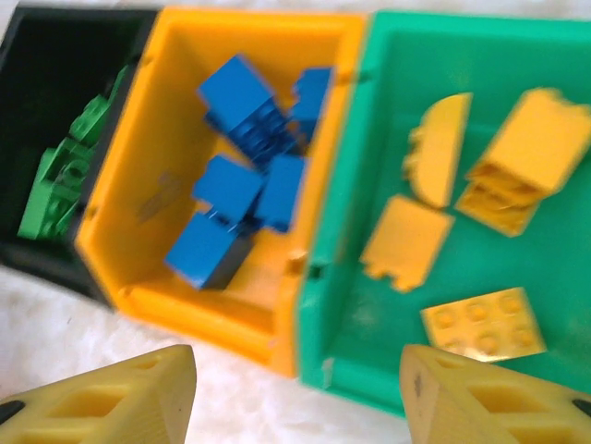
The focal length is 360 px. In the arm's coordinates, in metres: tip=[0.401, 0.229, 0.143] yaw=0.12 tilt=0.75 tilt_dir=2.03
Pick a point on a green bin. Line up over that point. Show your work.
Green bin: pixel (337, 185)
Where the gripper would land: (360, 337)
Error right in the picture ≈ 0.003 m
Error up in the picture ≈ 0.066 m
Picture right, in the arm's axes = (cos(yaw), sin(yaw)) = (cos(0.12), sin(0.12)) = (0.993, 0.120)
Picture up, in the arm's axes = (-sin(yaw), cos(yaw)) = (-0.120, 0.993)
Move = error right × picture right + error up × picture up = 0.003 × (0.993, 0.120) + 0.066 × (-0.120, 0.993) = (-0.005, 0.066) m
New position = tip + move = (0.401, 0.229) + (-0.005, 0.066) = (0.396, 0.295) m
Length of the move = √((-0.005)² + 0.066²) = 0.066 m
Lined up before the move (within 0.02 m)? 0.066 ≥ 0.02, so no
